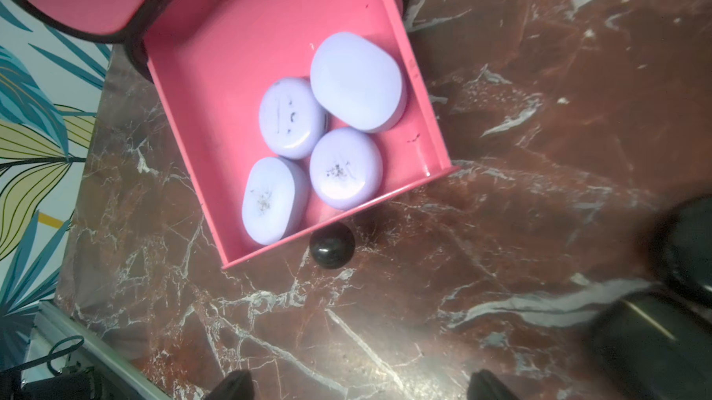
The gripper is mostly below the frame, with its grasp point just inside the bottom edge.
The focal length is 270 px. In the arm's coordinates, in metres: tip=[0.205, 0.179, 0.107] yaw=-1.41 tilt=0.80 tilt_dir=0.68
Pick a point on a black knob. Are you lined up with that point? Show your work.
Black knob: pixel (332, 241)
Spot straight below the gripper: (424, 340)
Gap right in the picture ≈ -0.043 m
Gap up in the picture ≈ 0.060 m
Picture right, in the arm's axes = (cos(yaw), sin(yaw)) = (cos(-1.41), sin(-1.41)) = (0.160, -0.987)
Picture up, in the arm's axes = (-sin(yaw), cos(yaw)) = (0.987, 0.160)
Move = gap right × picture right + gap up × picture up = -0.043 × (0.160, -0.987) + 0.060 × (0.987, 0.160) = (0.052, 0.052) m
New position = tip + move = (0.205, 0.179) + (0.052, 0.052) = (0.257, 0.231) m
Distance to move = √(0.052² + 0.052²) = 0.074 m
Lined up (within 0.02 m)? 0.074 ≥ 0.02, so no
